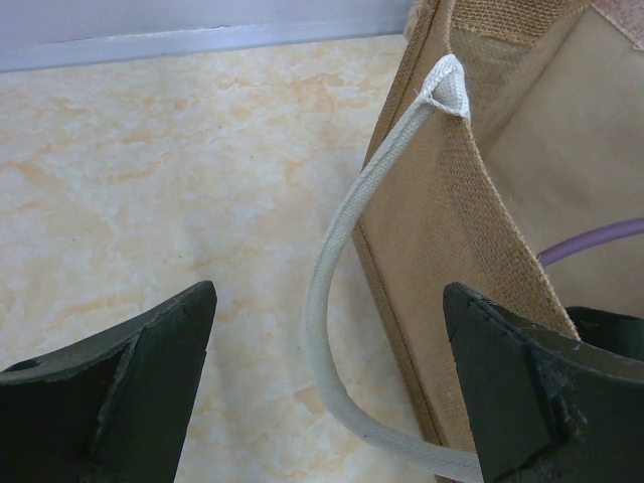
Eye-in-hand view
Q1. Is pixel (x=610, y=142) nearer the camera than pixel (x=115, y=157), or is it the reverse? Answer in a sentence.
A1. Depth-wise, of pixel (x=610, y=142) and pixel (x=115, y=157), the nearer is pixel (x=610, y=142).

Q2. What's the z-distance of pixel (x=487, y=234) from the camera? Answer in a sentence.
A2. The range from the camera to pixel (x=487, y=234) is 15.9 centimetres.

Q3. Can you tell me which is farther away, pixel (x=38, y=49) or pixel (x=99, y=268)? Answer in a sentence.
A3. Ranking pixel (x=38, y=49) and pixel (x=99, y=268) by depth, the farther comes out as pixel (x=38, y=49).

Q4. Is pixel (x=118, y=298) nearer than 20 centimetres to the camera or not?
A4. no

Q5. What's the depth of pixel (x=313, y=207) in this frame? Answer in a sentence.
A5. The distance from the camera to pixel (x=313, y=207) comes out to 43.2 centimetres.

Q6. I need the actual distance from pixel (x=610, y=142) to pixel (x=487, y=234), not the on-screen one. Answer in a sentence.
A6. The real-world distance between pixel (x=610, y=142) and pixel (x=487, y=234) is approximately 18.7 centimetres.

